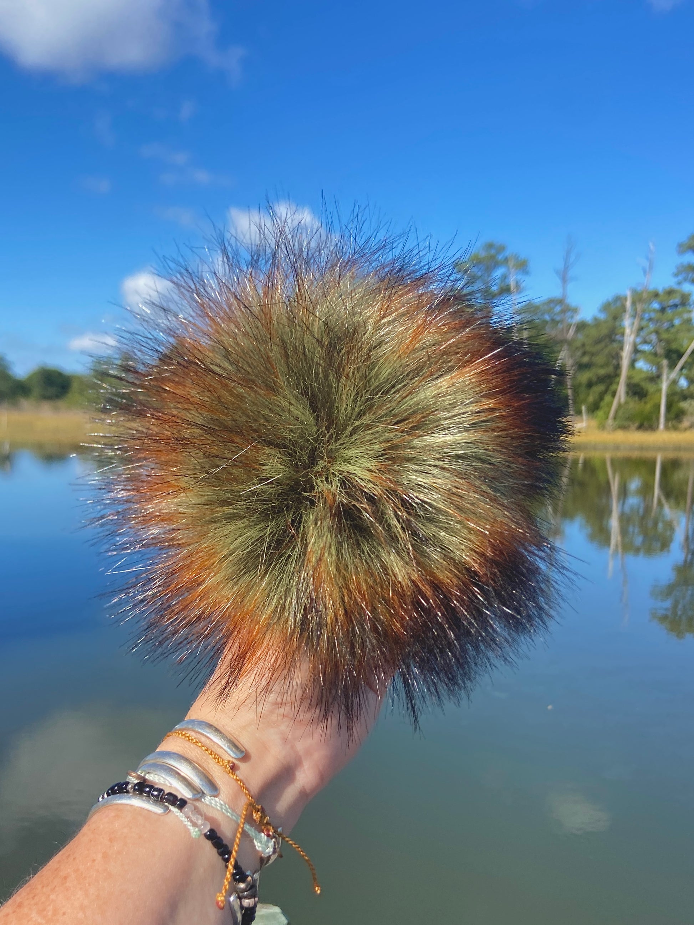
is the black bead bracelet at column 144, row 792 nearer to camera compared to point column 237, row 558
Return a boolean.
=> true
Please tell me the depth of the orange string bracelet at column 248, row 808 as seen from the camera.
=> 21.6 centimetres
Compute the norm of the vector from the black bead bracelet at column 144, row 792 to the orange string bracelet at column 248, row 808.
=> 3.6 centimetres
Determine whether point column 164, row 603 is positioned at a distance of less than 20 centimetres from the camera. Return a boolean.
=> false
